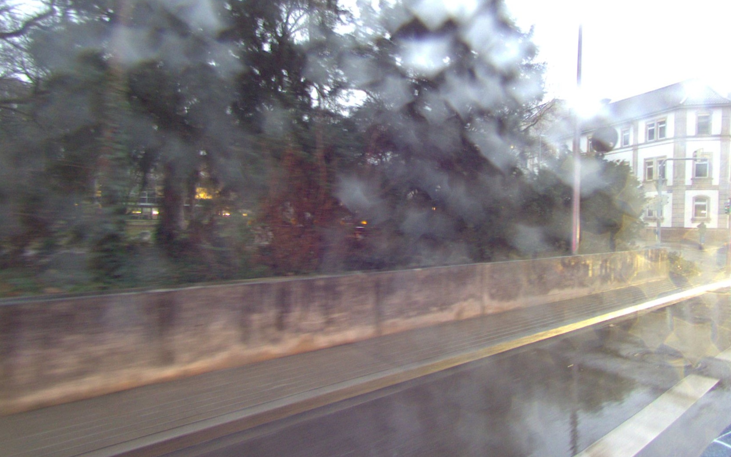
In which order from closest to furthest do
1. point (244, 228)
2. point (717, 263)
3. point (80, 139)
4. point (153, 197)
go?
point (244, 228), point (80, 139), point (153, 197), point (717, 263)

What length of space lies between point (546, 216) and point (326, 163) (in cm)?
789

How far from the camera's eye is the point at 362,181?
25.1ft

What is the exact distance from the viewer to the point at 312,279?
22.3 feet

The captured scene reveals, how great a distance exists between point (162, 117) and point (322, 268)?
20.3 feet

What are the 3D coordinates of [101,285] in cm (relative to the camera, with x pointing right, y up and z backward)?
(-375, -78, -635)

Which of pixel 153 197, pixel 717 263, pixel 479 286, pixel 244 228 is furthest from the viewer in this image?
pixel 717 263

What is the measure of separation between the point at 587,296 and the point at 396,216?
426 cm

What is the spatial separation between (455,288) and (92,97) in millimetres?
6420

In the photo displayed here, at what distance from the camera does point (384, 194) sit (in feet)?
25.8

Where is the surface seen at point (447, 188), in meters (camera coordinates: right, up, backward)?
(1.71, 0.80, -9.19)

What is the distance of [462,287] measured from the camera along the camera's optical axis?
20.8 feet

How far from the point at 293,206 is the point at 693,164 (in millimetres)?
46323

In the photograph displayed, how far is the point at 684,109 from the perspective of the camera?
132 ft

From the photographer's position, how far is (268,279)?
20.3 ft

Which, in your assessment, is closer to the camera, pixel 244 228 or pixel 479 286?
pixel 244 228

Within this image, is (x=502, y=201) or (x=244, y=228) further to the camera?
(x=502, y=201)

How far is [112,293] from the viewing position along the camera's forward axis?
19.8 feet

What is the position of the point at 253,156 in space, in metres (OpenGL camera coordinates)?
(-1.91, 1.19, -7.57)

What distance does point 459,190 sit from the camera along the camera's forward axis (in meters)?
9.25

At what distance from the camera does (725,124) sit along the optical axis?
3912 centimetres

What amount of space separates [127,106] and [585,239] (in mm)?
11484

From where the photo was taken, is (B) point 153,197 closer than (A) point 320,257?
No
